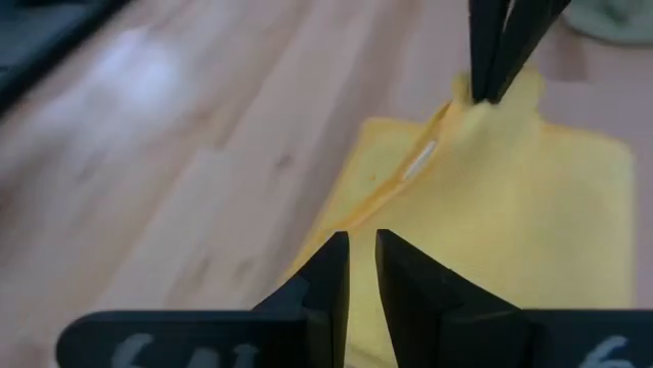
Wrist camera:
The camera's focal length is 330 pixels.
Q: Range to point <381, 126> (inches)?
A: 9.2
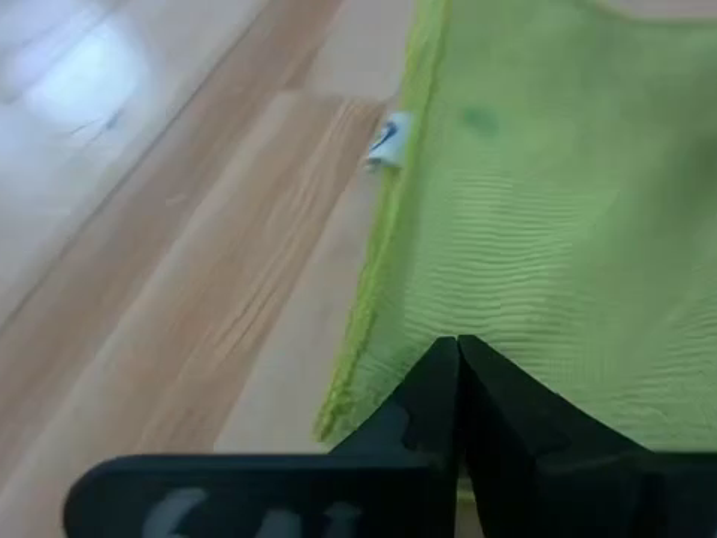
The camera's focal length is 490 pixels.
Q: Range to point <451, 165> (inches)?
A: 5.8
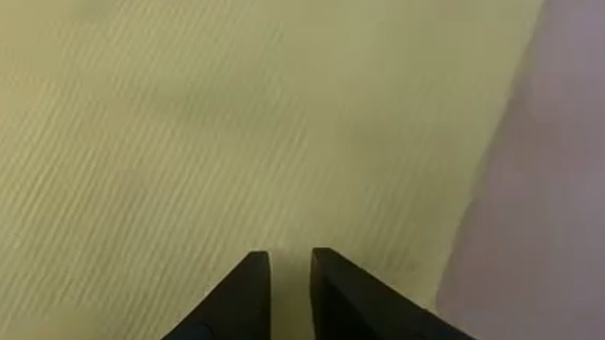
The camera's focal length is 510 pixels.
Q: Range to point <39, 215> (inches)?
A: 4.8
